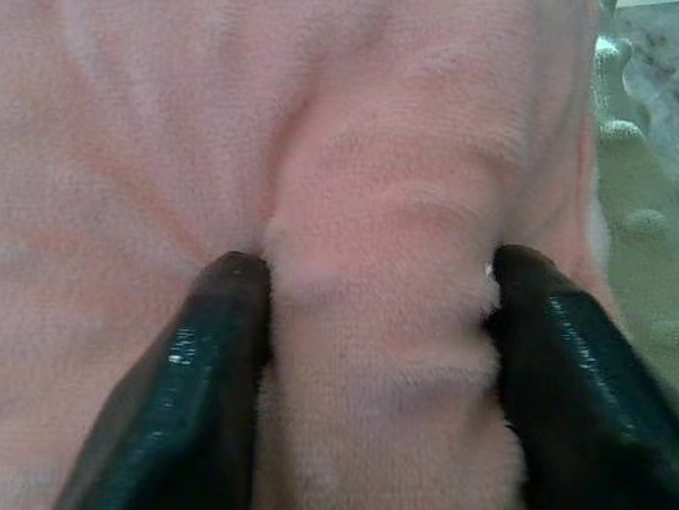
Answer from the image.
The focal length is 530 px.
Depth-wise, how much farther is the surface at (50, 237) than the surface at (402, 442)? Roughly is fine.
Answer:
1 inch.
Which has more distance from the camera: the surface at (229, 100) or the surface at (658, 16)?
Answer:
The surface at (658, 16).
Which is nearest the camera out of the surface at (66, 41) and the surface at (370, 254)?
Answer:
The surface at (370, 254).
Give me the range from the camera to the surface at (122, 251). Roughly is fine.
Answer:
4 inches.
The surface at (658, 16) is how far from the surface at (122, 251)? Roughly is fine.
Answer:
27 inches.
Estimate the distance that separates the surface at (402, 442) and the surface at (66, 41). Roughly is fine.
Answer:
4 inches.
